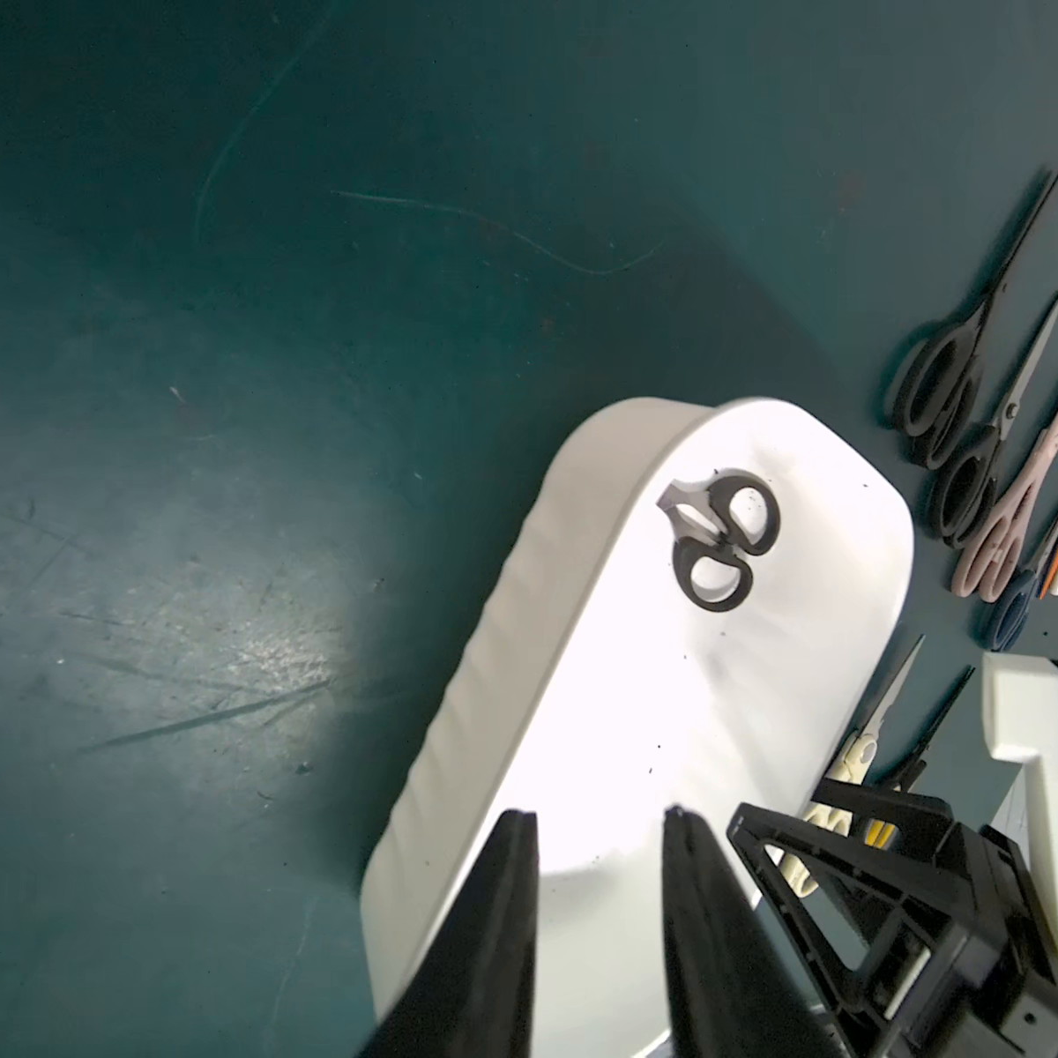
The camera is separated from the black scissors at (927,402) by 32.0 cm.
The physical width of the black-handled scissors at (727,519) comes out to 4.6 cm.
